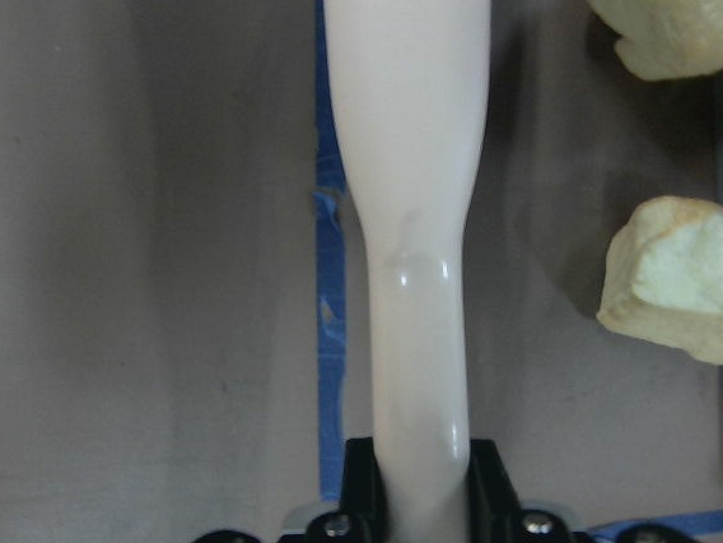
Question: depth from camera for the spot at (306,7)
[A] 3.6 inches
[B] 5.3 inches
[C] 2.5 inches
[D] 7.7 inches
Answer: D

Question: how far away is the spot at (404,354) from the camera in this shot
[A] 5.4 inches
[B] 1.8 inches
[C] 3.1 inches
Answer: A

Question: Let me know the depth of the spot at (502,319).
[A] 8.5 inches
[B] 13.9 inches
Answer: A

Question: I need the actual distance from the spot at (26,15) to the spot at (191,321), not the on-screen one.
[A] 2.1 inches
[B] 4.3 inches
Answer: B

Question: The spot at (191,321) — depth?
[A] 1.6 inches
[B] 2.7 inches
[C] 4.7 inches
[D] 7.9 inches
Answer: D

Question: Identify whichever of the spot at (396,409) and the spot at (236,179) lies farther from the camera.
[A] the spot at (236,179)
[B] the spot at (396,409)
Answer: A

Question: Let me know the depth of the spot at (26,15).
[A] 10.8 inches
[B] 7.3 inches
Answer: B

